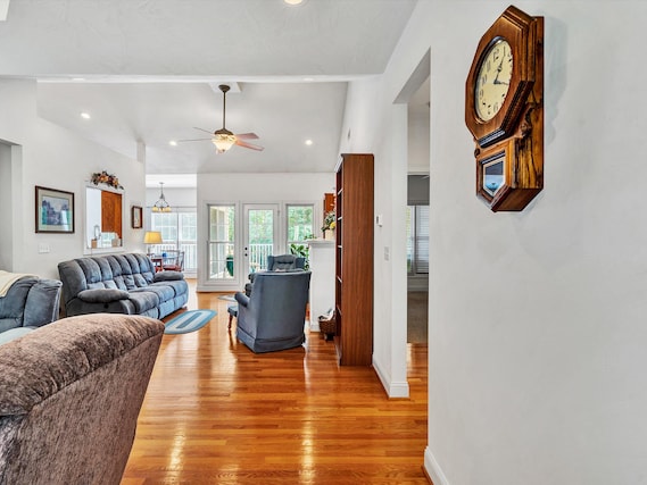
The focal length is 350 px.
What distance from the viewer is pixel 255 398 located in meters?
2.71

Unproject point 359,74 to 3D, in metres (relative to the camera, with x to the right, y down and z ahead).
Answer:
(0.31, -1.44, 2.96)

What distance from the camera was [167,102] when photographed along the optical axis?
18.4 feet

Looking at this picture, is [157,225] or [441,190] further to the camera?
[157,225]

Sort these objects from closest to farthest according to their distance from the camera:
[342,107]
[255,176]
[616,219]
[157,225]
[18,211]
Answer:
[616,219], [18,211], [342,107], [255,176], [157,225]

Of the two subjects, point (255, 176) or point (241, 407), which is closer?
point (241, 407)

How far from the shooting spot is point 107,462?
103cm

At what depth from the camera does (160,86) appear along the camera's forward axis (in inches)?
207

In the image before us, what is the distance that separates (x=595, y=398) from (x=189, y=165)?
26.3ft

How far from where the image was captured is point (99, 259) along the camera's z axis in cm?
486

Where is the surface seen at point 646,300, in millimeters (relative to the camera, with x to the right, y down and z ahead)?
(617, 111, 671)

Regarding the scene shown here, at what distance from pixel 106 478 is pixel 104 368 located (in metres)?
0.44

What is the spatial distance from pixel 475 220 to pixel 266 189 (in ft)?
22.9

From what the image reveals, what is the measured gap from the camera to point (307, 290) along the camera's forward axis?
3.86 metres

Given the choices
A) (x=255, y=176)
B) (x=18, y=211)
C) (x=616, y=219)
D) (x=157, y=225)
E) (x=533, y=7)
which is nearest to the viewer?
(x=616, y=219)

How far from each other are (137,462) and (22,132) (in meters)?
3.85

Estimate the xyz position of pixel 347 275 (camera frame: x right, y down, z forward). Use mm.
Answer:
(226, 315, 3314)

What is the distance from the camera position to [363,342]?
3368 mm

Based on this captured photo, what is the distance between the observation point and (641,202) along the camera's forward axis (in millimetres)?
677

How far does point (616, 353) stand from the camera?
0.74 metres

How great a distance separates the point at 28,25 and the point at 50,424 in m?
2.88

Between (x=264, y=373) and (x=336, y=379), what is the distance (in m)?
0.67

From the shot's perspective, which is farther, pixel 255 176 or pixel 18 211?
pixel 255 176
